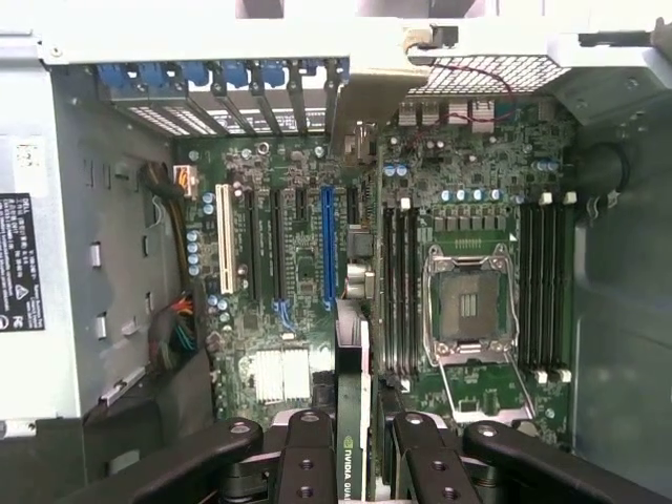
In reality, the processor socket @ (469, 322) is 0.077m wide.
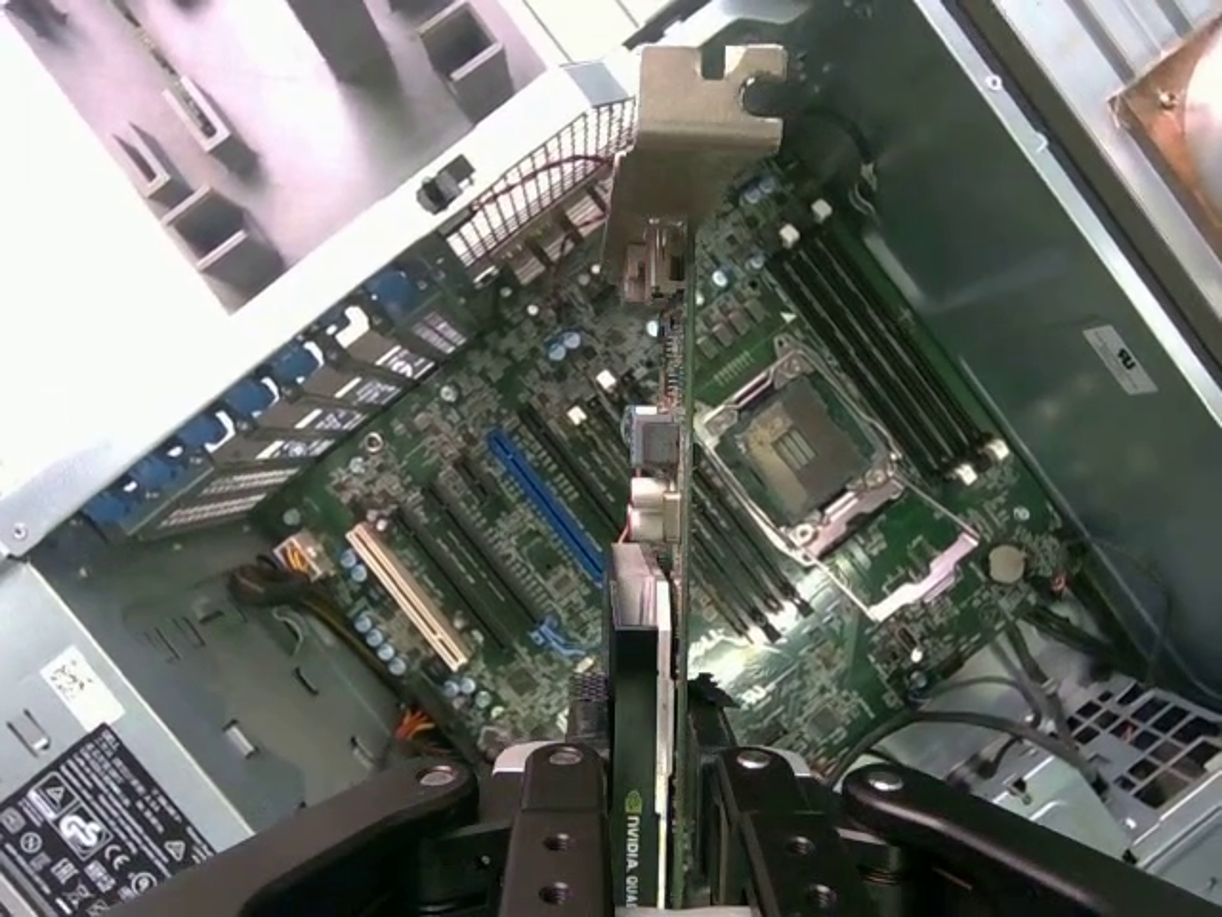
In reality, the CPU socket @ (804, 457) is 0.076m wide.
